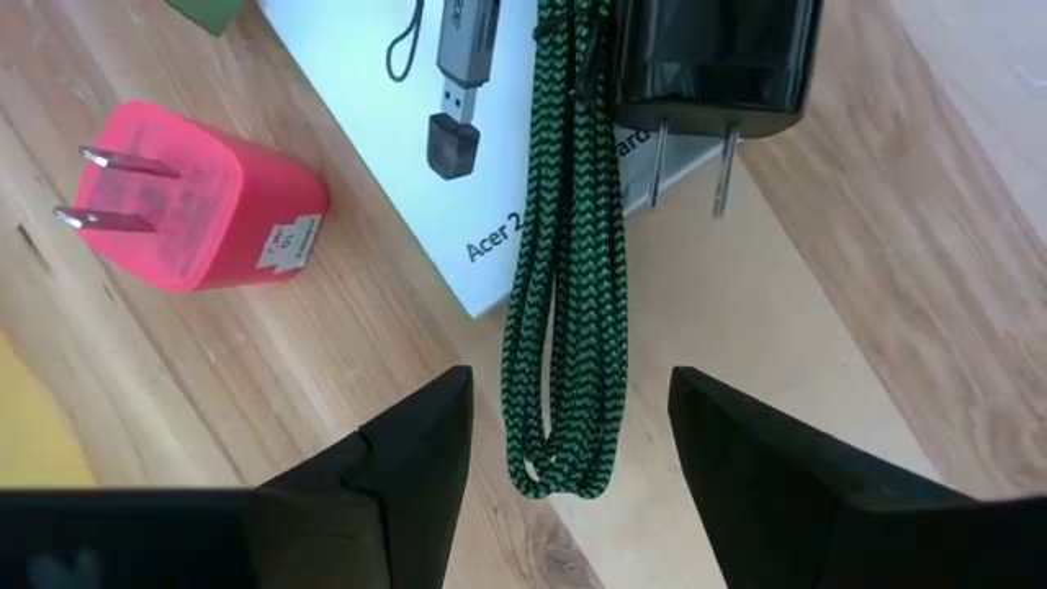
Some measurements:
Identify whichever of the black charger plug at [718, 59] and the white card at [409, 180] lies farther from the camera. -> The white card
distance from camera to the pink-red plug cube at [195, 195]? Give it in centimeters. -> 10.7cm
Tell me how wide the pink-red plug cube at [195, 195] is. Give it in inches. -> 1.4in
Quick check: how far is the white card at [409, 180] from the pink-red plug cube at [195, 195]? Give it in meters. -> 0.044m
